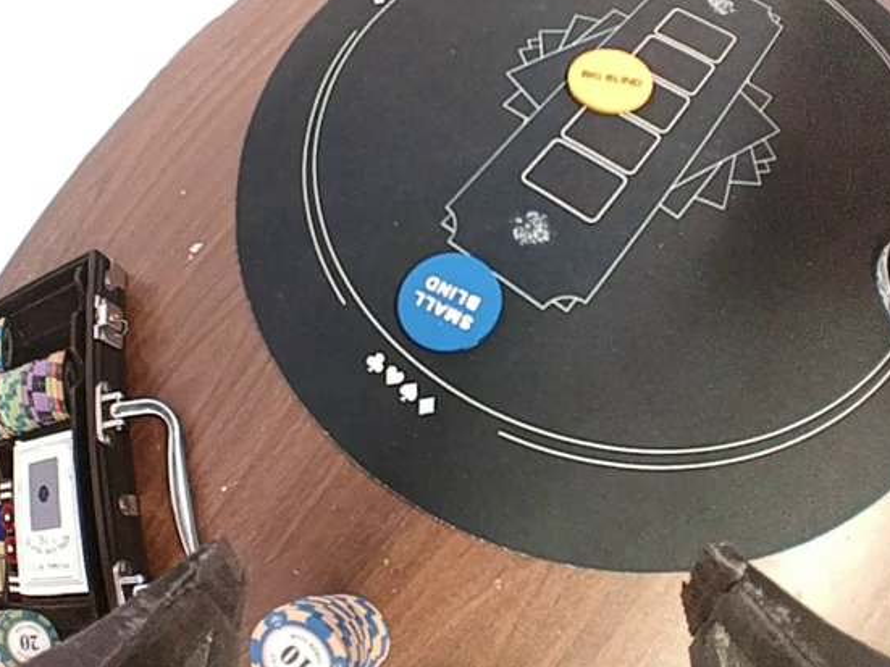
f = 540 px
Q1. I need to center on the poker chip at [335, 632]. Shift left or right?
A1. left

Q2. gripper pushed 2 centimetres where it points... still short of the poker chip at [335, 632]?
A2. yes

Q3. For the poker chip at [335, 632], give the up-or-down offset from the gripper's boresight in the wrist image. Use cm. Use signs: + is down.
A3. 9.0

